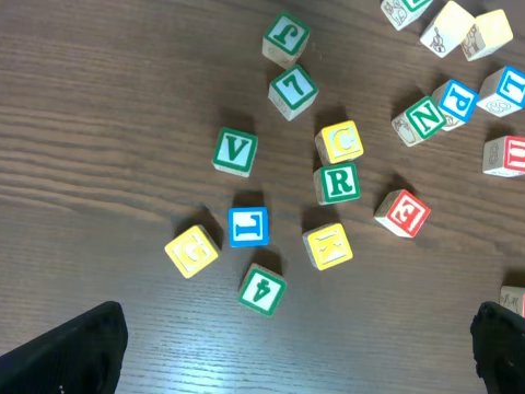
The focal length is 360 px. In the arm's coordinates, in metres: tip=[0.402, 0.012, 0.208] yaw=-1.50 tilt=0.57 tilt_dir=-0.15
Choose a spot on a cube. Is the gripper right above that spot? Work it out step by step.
Cube: pixel (294, 91)
Going straight down, the gripper lands at: (259, 263)
Gap right in the picture ~ 0.025 m
Gap up in the picture ~ 0.140 m
Picture right, in the arm's axes = (cos(yaw), sin(yaw)) = (cos(-1.50), sin(-1.50)) = (0.071, -0.997)
Picture up, in the arm's axes = (-sin(yaw), cos(yaw)) = (0.997, 0.071)
Move = gap right * picture right + gap up * picture up = 0.025 * (0.071, -0.997) + 0.140 * (0.997, 0.071) = (0.141, -0.015) m
Goal = tip + move = (0.402, 0.012) + (0.141, -0.015) = (0.543, -0.003) m
Distance to move = sqrt(0.141**2 + (-0.015)**2) = 0.142 m
Lined up (within 0.02 m)? 0.142 >= 0.02, so no
